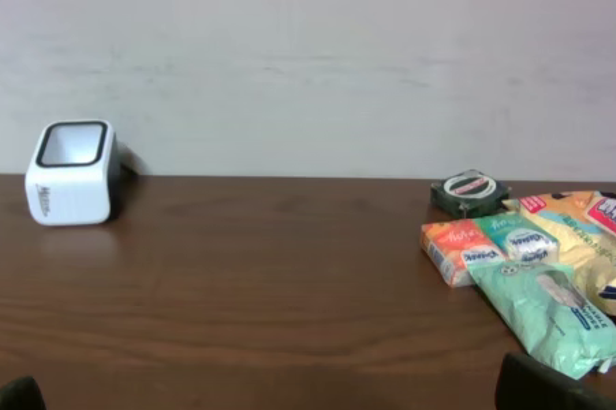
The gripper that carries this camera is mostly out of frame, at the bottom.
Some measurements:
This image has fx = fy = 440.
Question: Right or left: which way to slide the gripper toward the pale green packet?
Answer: Right.

